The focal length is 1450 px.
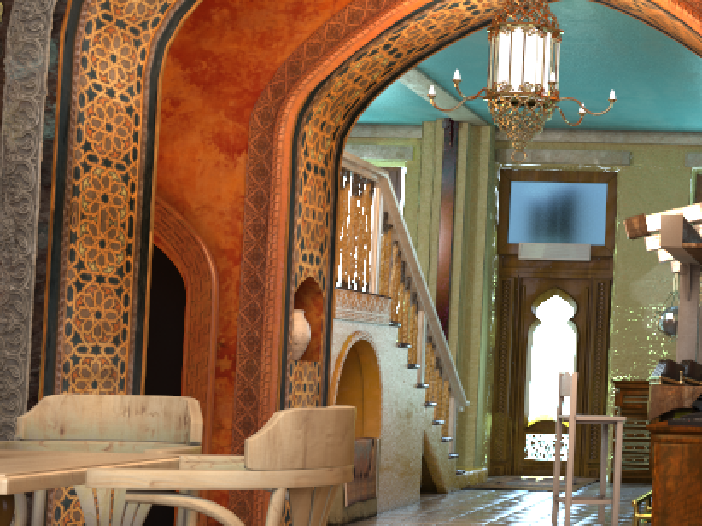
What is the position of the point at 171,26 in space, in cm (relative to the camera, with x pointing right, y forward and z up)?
(-100, 943, 138)

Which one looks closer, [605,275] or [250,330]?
[250,330]

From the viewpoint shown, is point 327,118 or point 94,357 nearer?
point 94,357

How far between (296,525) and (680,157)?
48.6 ft

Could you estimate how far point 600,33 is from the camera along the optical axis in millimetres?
13442

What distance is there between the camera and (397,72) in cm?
1234

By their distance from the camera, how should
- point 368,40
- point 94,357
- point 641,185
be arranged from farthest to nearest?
point 641,185
point 368,40
point 94,357

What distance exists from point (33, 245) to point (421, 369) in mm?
7383

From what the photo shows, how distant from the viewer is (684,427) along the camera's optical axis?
7.28 meters

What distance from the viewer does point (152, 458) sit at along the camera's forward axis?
4.66 m

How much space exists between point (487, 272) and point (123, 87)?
33.5ft

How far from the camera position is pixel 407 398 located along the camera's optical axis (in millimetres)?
14525

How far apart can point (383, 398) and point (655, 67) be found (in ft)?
13.9

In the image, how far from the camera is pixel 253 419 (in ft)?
37.2

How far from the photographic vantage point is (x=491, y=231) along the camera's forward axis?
18.9 meters

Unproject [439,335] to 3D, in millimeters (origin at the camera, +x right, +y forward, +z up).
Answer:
(914, 15658, -752)

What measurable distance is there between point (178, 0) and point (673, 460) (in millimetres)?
4097

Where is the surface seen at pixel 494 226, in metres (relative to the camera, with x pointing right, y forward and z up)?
(1.77, 19.02, 0.48)

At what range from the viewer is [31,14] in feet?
27.6

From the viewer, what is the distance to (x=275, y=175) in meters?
11.4

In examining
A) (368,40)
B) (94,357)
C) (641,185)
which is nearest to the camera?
(94,357)

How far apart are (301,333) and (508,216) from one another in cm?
762

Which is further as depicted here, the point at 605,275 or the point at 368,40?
the point at 605,275
